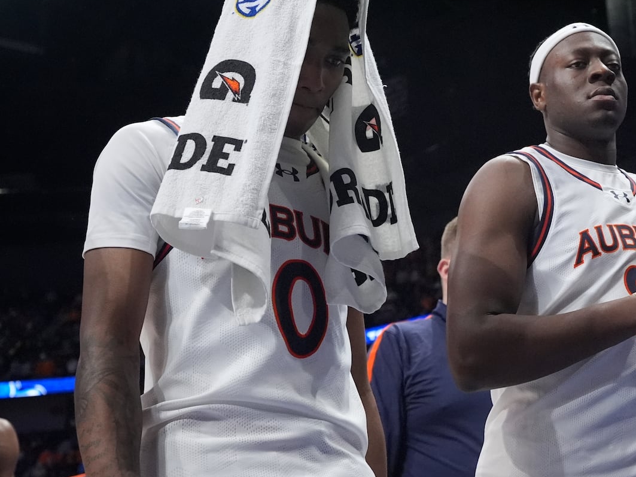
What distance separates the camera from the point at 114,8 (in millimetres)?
18972

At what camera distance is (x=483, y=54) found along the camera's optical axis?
1880cm

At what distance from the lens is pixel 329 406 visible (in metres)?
1.53

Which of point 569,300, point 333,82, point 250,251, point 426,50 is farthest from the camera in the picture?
point 426,50

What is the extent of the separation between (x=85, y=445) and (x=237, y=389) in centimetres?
24

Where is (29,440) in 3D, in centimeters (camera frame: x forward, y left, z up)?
(1994, 641, -447)

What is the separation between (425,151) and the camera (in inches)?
825

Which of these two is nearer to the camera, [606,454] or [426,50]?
[606,454]

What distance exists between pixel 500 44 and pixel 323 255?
58.0 ft

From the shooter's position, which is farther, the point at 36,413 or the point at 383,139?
the point at 36,413

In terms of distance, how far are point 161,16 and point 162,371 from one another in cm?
1876

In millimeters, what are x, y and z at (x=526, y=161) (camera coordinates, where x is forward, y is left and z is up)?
(2252, -517, 191)

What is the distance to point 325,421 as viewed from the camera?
150cm

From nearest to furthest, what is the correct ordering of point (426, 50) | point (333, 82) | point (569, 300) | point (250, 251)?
point (250, 251), point (333, 82), point (569, 300), point (426, 50)

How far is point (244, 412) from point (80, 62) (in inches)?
799

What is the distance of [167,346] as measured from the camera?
1.50 metres

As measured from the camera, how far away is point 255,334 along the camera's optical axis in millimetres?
1482

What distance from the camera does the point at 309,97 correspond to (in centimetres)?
165

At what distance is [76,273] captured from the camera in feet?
77.2

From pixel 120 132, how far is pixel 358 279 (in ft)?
1.65

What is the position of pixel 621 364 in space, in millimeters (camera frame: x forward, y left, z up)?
(2042, -679, -281)

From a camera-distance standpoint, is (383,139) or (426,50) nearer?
(383,139)

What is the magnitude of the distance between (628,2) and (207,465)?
17.3 m
